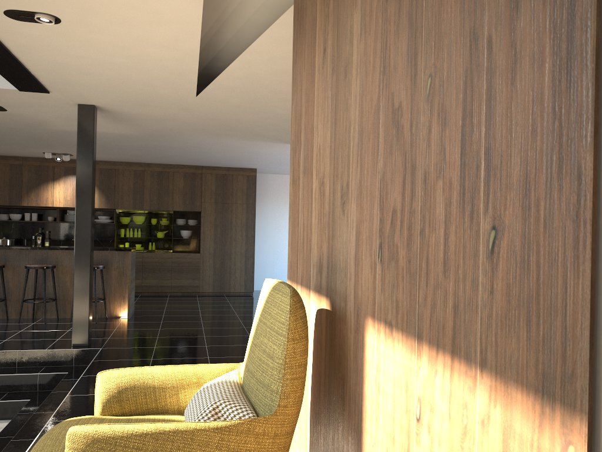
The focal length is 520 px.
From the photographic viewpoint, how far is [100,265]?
749cm

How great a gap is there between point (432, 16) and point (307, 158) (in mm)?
1386

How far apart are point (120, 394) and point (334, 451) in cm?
95

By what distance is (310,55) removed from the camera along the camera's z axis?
8.69 ft

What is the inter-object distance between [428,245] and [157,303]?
8717 mm

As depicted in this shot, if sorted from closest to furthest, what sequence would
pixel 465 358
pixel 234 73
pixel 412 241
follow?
pixel 465 358 < pixel 412 241 < pixel 234 73

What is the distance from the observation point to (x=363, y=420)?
1748 millimetres

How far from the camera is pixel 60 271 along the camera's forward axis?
7614 millimetres

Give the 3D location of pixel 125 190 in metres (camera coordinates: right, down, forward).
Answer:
(-3.55, -0.85, 10.56)

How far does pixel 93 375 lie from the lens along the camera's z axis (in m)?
4.66

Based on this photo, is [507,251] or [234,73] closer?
[507,251]

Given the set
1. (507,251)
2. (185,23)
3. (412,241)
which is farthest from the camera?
(185,23)

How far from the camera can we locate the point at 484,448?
41.2 inches

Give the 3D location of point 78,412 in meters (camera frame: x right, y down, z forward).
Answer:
(-1.58, 1.27, 3.70)

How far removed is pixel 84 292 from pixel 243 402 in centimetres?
444

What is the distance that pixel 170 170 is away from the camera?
423 inches

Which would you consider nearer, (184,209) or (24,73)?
(24,73)

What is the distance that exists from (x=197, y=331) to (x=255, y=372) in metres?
5.03

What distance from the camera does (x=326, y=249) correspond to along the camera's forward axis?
88.6 inches

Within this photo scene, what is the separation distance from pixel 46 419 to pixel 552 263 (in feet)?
13.8

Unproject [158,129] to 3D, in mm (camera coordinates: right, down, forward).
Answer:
(-1948, -1419, 7123)

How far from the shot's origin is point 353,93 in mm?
1940

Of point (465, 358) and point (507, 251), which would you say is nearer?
point (507, 251)
